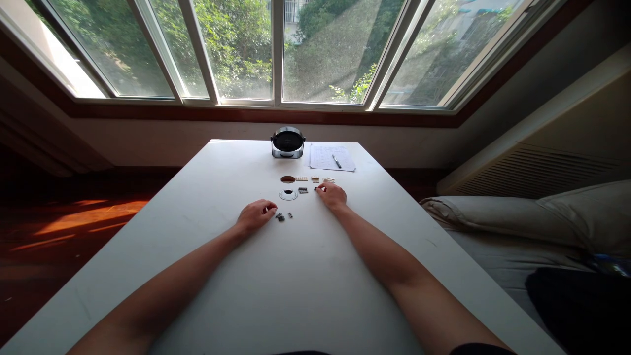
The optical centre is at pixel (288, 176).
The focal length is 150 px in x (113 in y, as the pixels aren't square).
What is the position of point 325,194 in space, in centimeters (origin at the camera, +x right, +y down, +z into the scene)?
(12.2, 7.9, 50.4)

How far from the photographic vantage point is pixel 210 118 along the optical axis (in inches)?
57.17

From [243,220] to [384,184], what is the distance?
1.864 feet

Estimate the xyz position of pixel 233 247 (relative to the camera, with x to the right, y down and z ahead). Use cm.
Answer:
(-12.8, 21.9, 35.6)

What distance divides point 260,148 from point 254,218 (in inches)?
23.21

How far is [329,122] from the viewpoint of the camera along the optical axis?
1.57 metres

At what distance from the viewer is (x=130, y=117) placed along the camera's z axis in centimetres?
145.0

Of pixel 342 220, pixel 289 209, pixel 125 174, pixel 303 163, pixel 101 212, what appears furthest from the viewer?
pixel 125 174

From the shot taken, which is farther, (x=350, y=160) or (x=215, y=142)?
(x=215, y=142)

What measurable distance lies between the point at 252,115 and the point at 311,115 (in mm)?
550

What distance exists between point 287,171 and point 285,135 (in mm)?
211

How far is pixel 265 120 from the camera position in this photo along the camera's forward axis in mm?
1528

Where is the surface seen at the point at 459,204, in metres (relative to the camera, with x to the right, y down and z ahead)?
(1.009, 0.217, 0.905)

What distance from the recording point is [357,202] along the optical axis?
0.53m

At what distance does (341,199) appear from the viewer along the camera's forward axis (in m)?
0.48

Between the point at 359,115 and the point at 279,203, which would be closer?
the point at 279,203

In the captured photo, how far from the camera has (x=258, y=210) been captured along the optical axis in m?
0.42

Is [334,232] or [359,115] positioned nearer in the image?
[334,232]

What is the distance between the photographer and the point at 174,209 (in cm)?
48.9

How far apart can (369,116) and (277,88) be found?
85.4 cm

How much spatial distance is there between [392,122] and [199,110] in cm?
176.6

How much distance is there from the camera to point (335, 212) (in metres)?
0.45

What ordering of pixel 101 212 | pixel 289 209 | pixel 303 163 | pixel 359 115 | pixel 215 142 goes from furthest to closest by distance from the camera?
pixel 101 212 → pixel 359 115 → pixel 215 142 → pixel 303 163 → pixel 289 209
